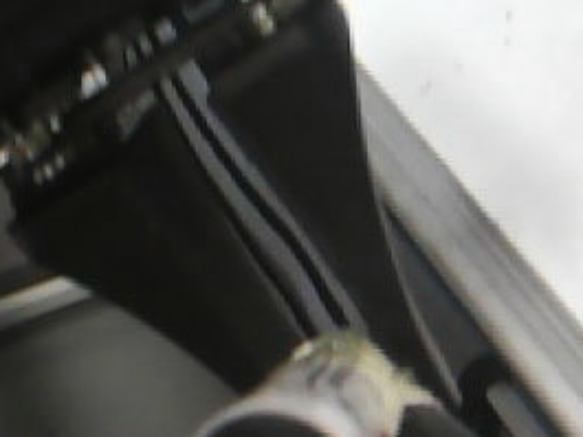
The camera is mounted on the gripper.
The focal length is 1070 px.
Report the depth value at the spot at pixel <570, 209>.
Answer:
roughly 29.0 centimetres
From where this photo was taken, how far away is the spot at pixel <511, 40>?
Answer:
roughly 31.2 centimetres
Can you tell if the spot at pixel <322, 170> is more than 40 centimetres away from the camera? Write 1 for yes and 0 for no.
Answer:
0
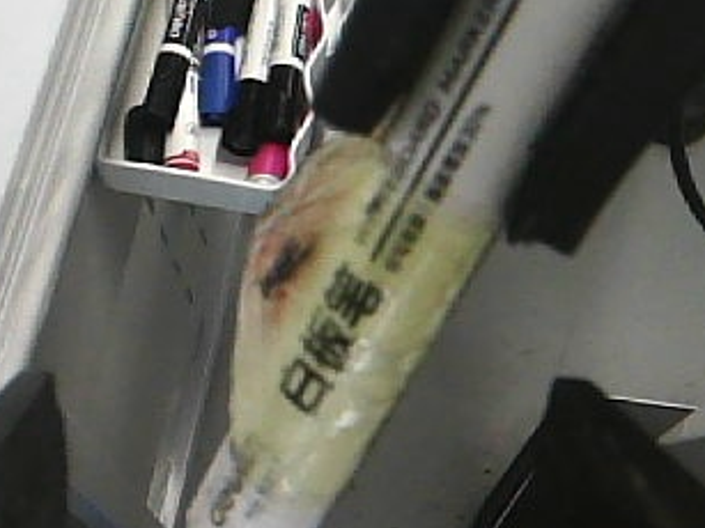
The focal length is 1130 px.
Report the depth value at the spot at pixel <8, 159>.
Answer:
roughly 28.6 centimetres
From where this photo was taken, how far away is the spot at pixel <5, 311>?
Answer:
roughly 27.5 centimetres
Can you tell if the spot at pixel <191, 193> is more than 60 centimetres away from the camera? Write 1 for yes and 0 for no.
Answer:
0
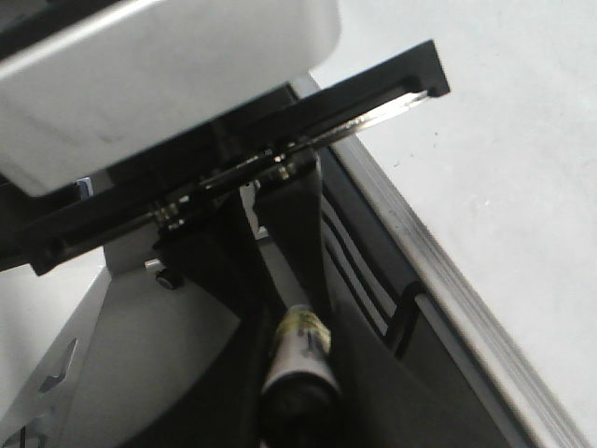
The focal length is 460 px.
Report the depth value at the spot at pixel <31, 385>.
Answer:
roughly 35.5 centimetres
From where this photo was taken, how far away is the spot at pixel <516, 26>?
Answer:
roughly 26.4 centimetres
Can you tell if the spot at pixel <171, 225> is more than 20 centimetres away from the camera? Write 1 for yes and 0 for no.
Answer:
0
